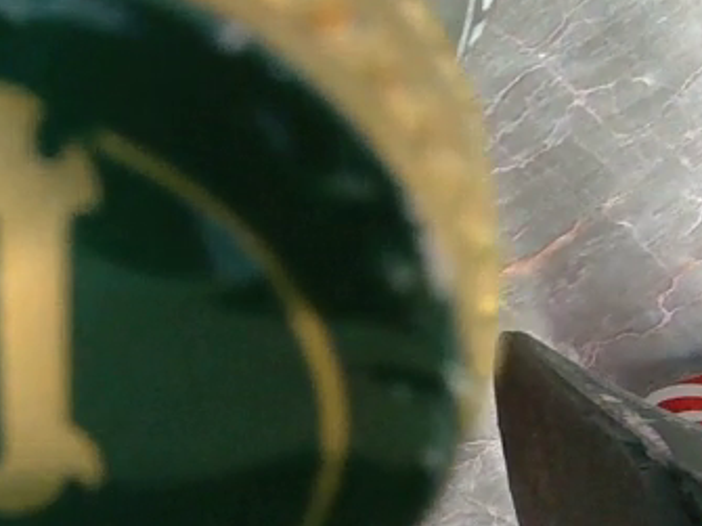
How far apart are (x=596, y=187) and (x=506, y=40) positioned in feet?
0.157

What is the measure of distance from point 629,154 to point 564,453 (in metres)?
0.124

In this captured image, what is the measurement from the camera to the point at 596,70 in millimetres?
207

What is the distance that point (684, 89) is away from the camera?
20.9 cm

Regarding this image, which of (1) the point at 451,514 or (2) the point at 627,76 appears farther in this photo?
(1) the point at 451,514

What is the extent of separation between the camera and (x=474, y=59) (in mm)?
205

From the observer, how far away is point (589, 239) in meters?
0.231

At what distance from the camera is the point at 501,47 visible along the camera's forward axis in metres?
0.203

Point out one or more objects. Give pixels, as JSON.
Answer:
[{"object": "green bottle", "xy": [34, 307]}]

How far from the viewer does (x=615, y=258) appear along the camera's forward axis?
0.234 meters

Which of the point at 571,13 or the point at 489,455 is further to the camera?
the point at 489,455

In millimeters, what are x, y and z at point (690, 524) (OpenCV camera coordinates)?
(33, 25, 82)

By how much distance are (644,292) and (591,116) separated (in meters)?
0.057

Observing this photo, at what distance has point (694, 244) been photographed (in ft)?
0.759

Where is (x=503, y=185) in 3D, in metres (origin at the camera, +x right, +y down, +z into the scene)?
(0.040, -0.021, 0.222)

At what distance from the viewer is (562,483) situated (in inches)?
4.60

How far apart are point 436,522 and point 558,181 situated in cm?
13.0

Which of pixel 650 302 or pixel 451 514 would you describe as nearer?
pixel 650 302
